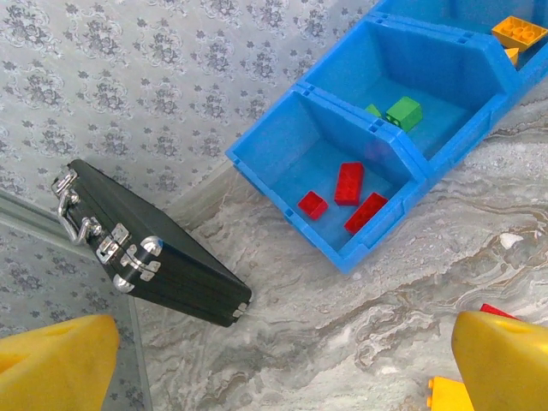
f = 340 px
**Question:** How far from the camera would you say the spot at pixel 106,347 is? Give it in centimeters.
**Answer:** 8.9 centimeters

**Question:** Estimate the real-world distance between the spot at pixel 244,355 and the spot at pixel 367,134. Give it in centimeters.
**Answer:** 33.7 centimeters

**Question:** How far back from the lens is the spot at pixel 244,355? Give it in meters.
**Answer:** 0.462 meters

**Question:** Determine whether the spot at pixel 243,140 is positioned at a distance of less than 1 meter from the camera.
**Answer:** yes

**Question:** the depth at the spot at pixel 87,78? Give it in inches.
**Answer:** 19.7 inches

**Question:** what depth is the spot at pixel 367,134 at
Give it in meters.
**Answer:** 0.410 meters

